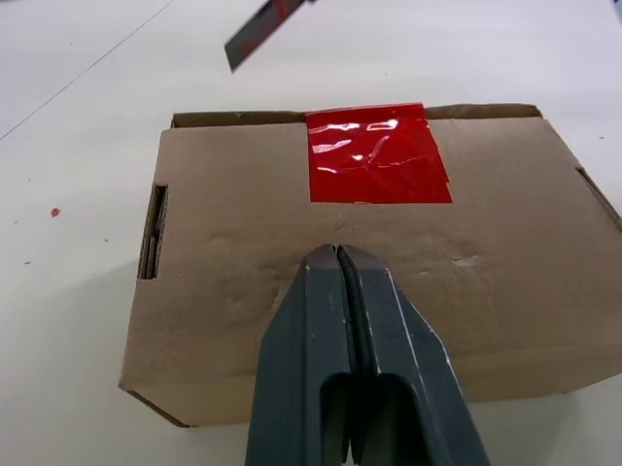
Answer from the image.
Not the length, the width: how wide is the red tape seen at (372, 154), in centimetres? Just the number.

4

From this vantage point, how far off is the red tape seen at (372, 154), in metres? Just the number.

0.13

